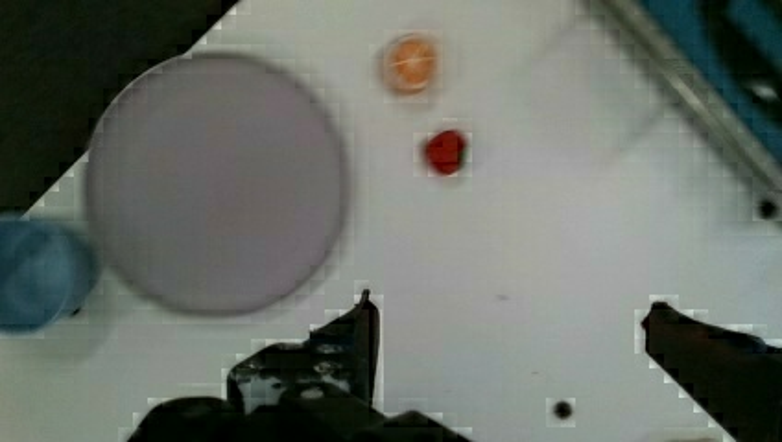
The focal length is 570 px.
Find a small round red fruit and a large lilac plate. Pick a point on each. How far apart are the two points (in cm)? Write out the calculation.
Small round red fruit: at (447, 153), depth ≈ 54.3 cm
Large lilac plate: at (218, 183), depth ≈ 54.5 cm
Offset across the image ≈ 22.1 cm
Depth offset = 54.5 - 54.3 = 0.2 cm
Straight-line distance = √(offset across the image² + depth offset²) = √(22.1² + 0.2²) = 22.1 cm
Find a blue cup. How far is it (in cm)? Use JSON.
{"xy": [37, 273], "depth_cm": 52.1}
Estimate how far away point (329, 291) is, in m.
0.552
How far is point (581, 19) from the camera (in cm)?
53.8
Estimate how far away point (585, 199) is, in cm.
54.3
